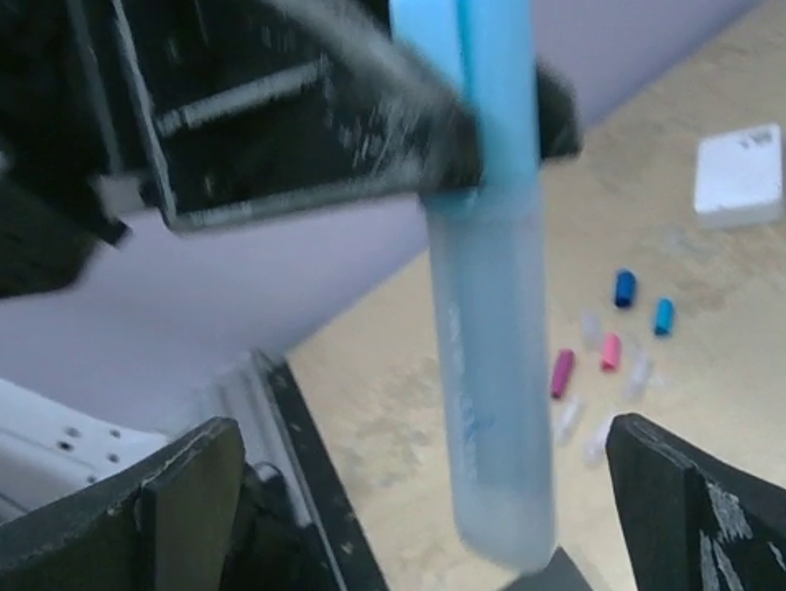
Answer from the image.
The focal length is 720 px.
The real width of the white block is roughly 7.0cm.
